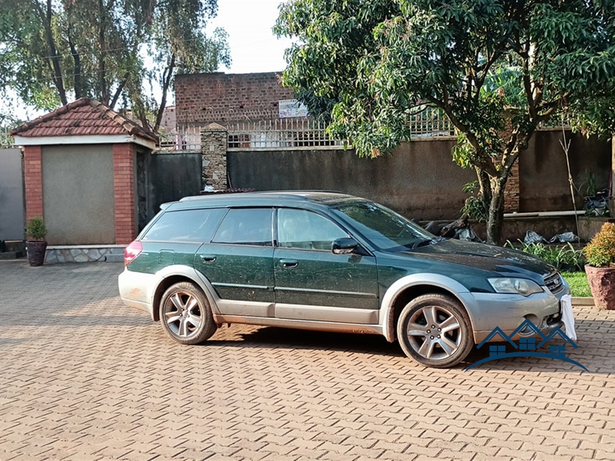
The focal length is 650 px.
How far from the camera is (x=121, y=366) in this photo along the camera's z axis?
680 centimetres

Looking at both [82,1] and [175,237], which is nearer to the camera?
[175,237]

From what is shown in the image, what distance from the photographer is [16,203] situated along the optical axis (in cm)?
1742

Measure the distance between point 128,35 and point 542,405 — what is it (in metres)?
25.1

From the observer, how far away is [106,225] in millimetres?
15500

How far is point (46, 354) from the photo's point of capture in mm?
7438

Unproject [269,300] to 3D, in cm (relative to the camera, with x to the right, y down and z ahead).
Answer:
(-42, 75, 705)

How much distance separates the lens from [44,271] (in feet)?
47.5

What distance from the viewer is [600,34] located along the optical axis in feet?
31.8

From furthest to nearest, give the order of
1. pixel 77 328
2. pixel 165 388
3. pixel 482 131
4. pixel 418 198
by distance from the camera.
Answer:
1. pixel 418 198
2. pixel 482 131
3. pixel 77 328
4. pixel 165 388

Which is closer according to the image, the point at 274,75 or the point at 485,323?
the point at 485,323

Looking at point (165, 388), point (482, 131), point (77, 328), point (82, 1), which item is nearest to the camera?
point (165, 388)

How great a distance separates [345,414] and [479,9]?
275 inches

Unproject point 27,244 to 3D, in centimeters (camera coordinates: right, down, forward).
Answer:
(-656, 32, 1523)

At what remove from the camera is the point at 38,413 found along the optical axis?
5410mm

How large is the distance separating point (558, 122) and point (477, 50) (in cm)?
487

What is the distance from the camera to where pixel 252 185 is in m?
17.2

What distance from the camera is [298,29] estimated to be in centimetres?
1140

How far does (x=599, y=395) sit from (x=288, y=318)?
3.10 m

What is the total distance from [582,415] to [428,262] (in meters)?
1.99

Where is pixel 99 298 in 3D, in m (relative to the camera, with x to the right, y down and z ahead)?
(-3.52, 1.15, 10.98)

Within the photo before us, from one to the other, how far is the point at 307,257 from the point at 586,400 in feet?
9.81

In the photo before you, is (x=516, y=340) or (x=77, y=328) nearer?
(x=516, y=340)
